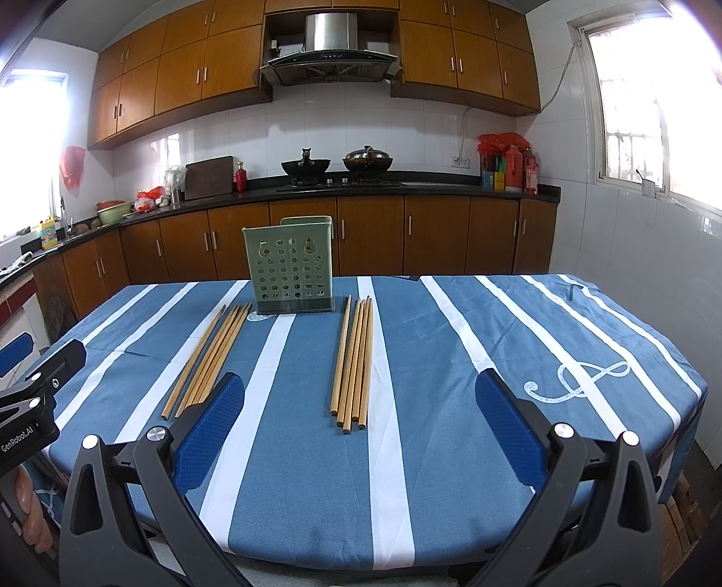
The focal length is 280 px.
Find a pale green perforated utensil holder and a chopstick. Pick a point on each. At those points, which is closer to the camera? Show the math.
Pale green perforated utensil holder: pixel (289, 258), depth ≈ 39.1 cm
Chopstick: pixel (196, 351), depth ≈ 32.2 cm
Comparison: 32.2 < 39.1
Closer: chopstick
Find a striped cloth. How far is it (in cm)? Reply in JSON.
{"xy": [419, 488], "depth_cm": 16.8}
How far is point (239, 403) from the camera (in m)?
0.10
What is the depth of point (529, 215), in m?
1.53
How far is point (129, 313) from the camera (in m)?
0.41
